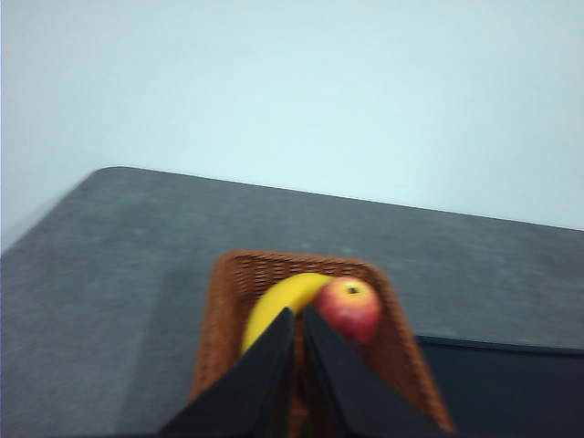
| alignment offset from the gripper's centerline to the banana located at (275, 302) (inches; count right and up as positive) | (-1, -6) |
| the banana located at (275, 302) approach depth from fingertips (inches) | 10 |
